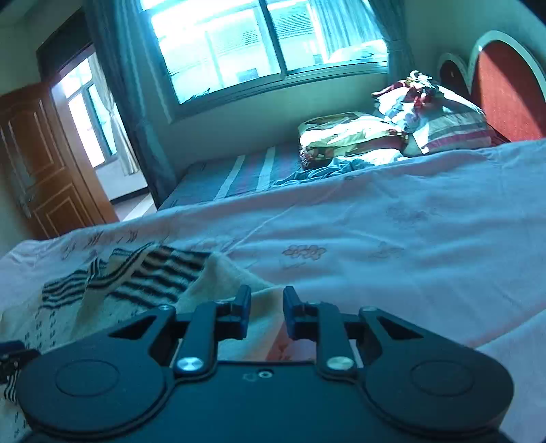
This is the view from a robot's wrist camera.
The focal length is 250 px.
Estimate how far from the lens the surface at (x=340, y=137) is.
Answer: Around 1064 millimetres.
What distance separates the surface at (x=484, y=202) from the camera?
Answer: I'd say 208 millimetres.
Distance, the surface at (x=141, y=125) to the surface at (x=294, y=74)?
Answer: Somewhere around 1116 millimetres.
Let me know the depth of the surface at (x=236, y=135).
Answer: Roughly 1658 millimetres.
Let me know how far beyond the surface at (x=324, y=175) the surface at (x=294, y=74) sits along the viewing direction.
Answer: That's about 650 millimetres.
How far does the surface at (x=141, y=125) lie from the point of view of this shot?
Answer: The camera is 1528 millimetres from the surface at (x=141, y=125).
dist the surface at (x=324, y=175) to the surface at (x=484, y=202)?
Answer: Looks like 637 millimetres.
